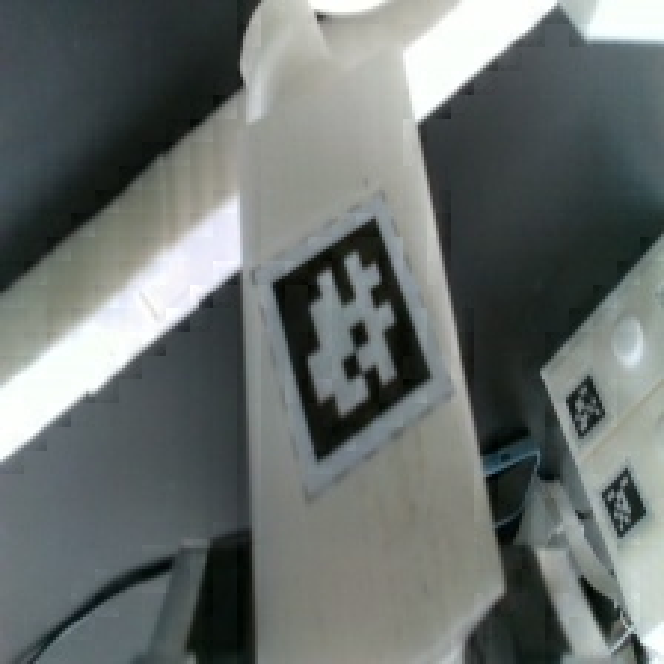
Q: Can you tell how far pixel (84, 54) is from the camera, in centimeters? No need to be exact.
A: Estimated at 16 cm.
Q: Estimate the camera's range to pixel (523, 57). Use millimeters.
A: Around 221 mm.
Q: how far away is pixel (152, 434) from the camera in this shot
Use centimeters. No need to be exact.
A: About 26 cm.
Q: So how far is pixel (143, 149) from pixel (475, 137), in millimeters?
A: It's about 155 mm.
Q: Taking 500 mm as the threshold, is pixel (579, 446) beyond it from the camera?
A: No.
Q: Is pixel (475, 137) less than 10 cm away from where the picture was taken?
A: No.
